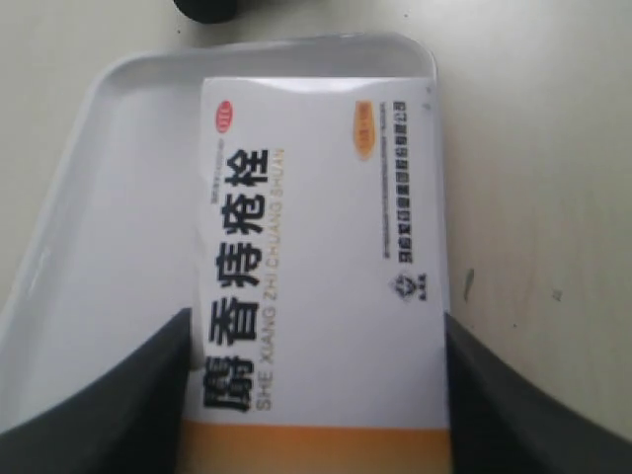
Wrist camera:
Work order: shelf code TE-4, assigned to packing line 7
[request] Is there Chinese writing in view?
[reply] Yes, there is.
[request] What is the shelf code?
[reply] It's TE-4.
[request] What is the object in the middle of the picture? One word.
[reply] Box
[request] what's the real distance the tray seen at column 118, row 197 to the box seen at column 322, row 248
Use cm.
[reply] ~18.4 cm
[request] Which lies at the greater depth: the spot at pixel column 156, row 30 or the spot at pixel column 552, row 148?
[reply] the spot at pixel column 156, row 30
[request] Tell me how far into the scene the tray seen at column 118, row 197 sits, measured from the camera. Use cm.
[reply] ~25.3 cm
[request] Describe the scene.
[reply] A white medicine box with black Chinese characters and an orange band sits between two dark, blurry gripper fingers. Behind it is a white tray on a pale surface, with part of a black object at the top edge.
